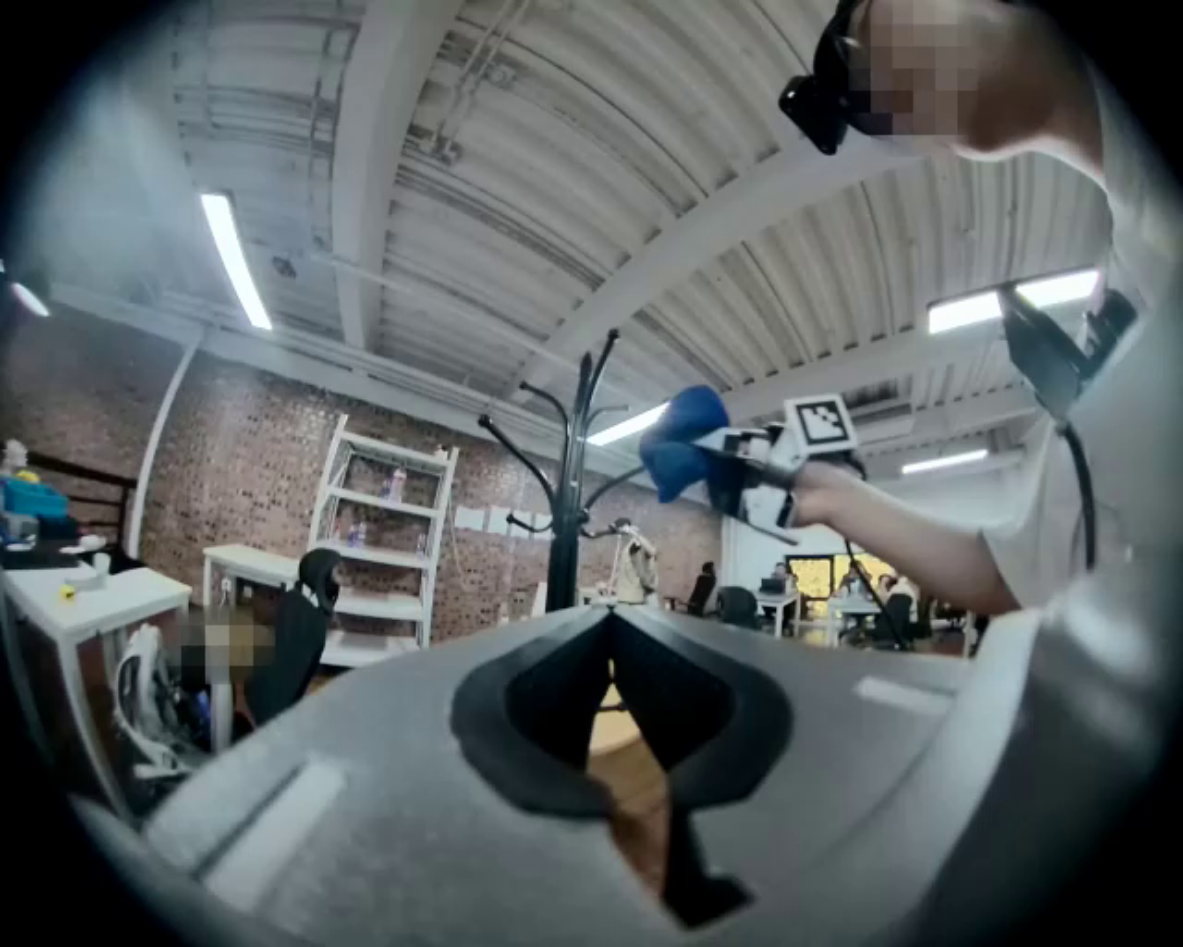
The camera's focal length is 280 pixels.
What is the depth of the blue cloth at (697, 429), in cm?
31.5
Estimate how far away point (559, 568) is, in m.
0.444
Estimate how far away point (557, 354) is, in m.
1.953
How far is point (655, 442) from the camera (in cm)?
30.4
